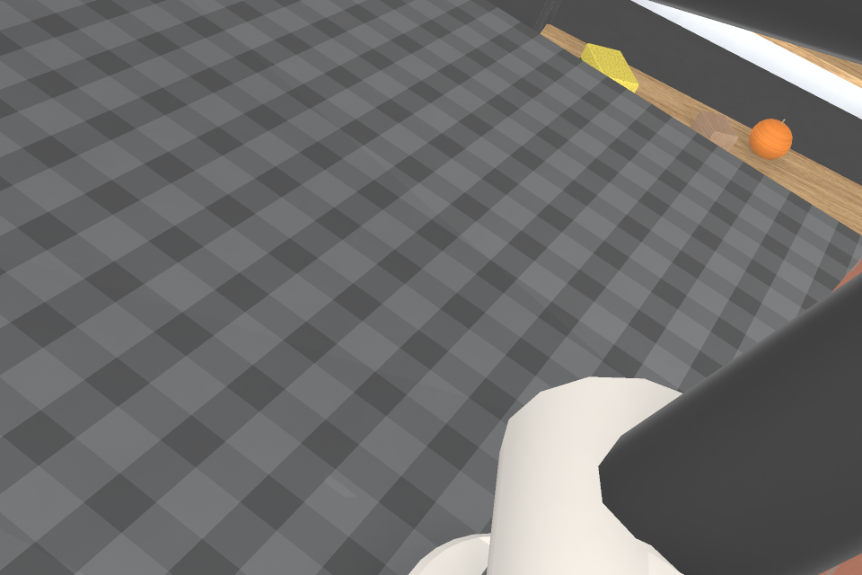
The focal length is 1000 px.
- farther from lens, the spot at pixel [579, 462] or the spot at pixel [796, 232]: The spot at pixel [796, 232]
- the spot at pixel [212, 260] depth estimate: 59.4 cm
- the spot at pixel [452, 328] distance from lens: 62.6 cm
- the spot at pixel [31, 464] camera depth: 45.8 cm
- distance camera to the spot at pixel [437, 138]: 77.7 cm
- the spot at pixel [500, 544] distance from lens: 37.0 cm
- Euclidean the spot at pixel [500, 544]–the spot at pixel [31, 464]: 22.6 cm
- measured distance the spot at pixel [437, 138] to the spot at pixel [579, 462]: 44.9 cm
